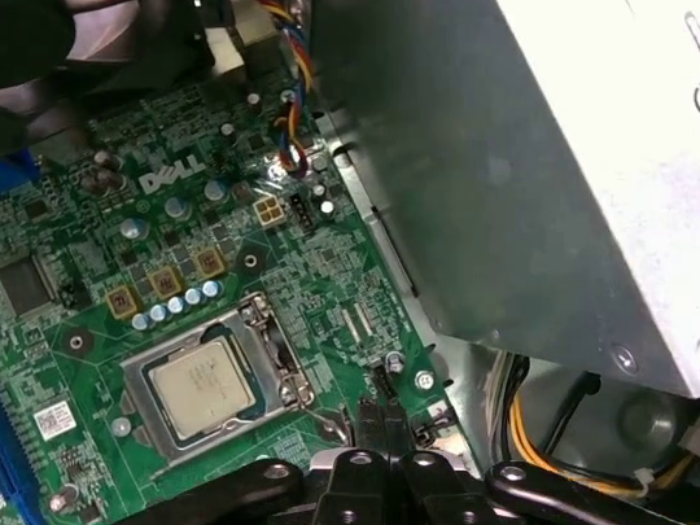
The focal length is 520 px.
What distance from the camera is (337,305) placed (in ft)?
0.71

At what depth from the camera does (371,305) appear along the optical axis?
0.22 meters

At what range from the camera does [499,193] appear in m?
0.11

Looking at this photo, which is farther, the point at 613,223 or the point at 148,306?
the point at 148,306

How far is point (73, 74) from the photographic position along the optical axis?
15.4cm

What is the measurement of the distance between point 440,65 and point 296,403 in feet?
0.48

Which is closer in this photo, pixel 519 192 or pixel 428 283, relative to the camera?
pixel 519 192

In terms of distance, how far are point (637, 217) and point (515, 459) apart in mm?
166

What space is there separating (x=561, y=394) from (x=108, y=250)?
20.8 centimetres

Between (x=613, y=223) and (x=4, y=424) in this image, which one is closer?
(x=613, y=223)

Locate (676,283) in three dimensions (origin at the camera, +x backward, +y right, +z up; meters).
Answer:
(-0.079, 0.051, -0.003)

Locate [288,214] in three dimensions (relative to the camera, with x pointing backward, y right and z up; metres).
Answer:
(-0.215, -0.026, 0.020)

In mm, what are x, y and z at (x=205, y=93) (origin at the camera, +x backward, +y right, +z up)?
(-210, -59, 69)

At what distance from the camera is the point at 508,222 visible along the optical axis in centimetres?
11.2

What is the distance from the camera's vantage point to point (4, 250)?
0.20m

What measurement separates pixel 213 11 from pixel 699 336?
0.409ft

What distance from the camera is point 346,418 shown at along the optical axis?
0.21 meters

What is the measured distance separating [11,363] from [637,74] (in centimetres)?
22.6

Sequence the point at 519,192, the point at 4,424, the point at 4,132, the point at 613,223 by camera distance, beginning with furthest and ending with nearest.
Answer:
the point at 4,424 > the point at 4,132 > the point at 519,192 > the point at 613,223

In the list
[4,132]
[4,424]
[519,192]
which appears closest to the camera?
[519,192]

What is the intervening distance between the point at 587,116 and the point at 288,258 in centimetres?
15.1

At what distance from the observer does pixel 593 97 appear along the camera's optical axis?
80 mm

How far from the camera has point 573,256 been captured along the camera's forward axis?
0.304 feet
